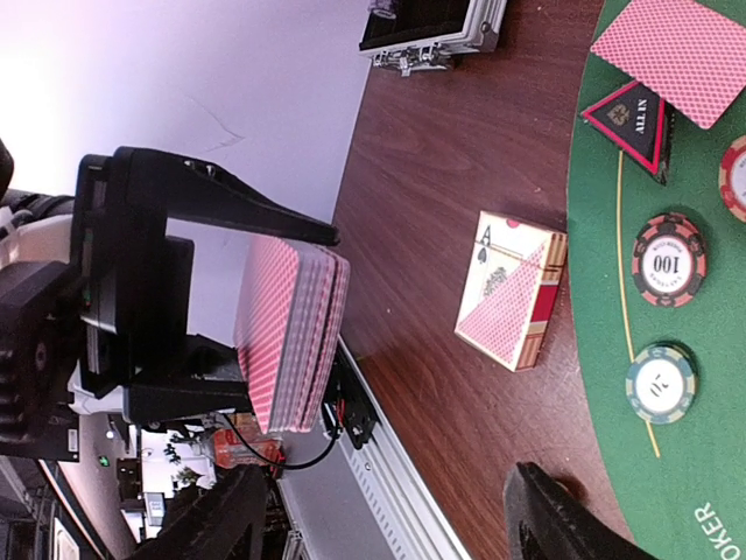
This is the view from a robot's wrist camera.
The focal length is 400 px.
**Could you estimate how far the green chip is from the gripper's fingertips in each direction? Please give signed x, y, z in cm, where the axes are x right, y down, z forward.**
(13.8, -0.4, 6.4)

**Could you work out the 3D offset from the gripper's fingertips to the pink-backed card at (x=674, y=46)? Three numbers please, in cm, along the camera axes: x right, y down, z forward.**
(14.9, -17.2, 4.6)

